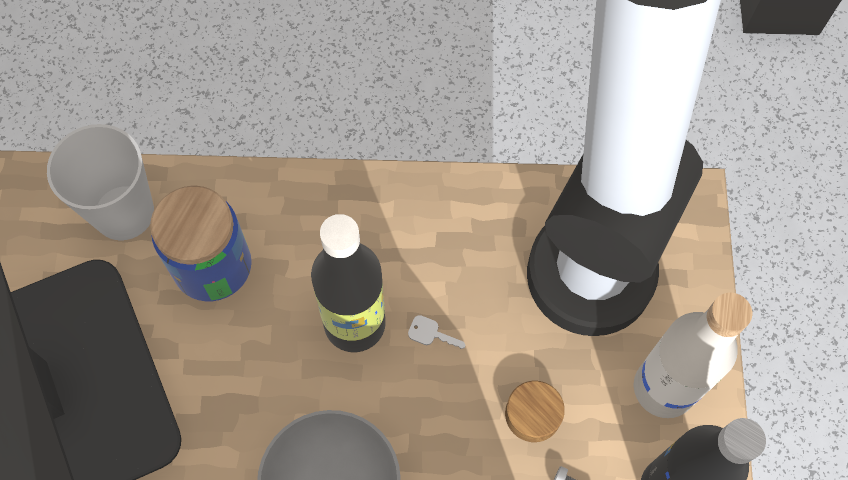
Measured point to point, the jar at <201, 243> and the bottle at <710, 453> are 463 millimeters apart.
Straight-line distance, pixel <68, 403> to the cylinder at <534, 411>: 432 millimeters.
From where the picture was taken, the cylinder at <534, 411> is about 981 millimeters away.
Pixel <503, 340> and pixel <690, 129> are 1215 millimeters apart.
